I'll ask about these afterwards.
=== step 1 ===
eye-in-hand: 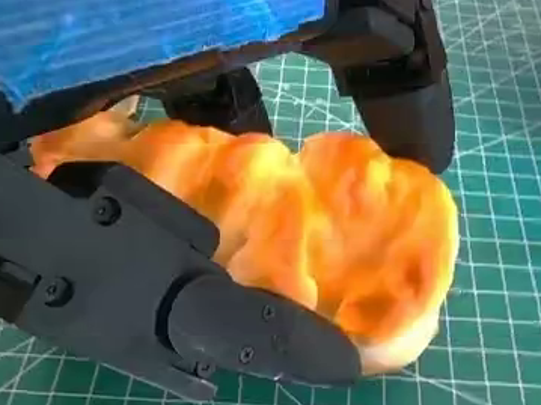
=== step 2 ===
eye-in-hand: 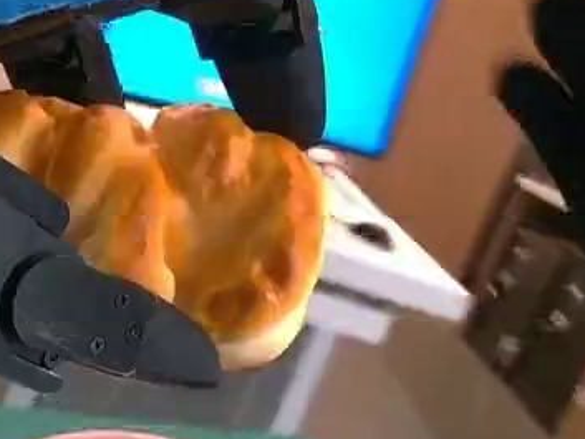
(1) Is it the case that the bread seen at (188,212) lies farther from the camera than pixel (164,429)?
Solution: Nope
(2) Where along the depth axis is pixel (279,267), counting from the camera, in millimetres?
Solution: Approx. 139 mm
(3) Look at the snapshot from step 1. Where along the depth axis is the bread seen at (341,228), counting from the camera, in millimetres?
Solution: Approx. 137 mm
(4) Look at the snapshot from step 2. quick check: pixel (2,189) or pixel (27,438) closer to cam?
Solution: Pixel (2,189)
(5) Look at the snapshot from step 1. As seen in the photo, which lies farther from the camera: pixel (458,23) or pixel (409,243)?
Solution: Pixel (458,23)
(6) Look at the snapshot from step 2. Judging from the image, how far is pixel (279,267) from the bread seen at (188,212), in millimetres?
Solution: Approx. 22 mm
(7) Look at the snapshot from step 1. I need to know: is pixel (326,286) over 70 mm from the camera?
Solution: Yep
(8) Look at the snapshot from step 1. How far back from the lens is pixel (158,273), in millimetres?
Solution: Approx. 88 mm
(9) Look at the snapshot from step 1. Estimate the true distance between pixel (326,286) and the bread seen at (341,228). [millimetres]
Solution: Approx. 14 mm
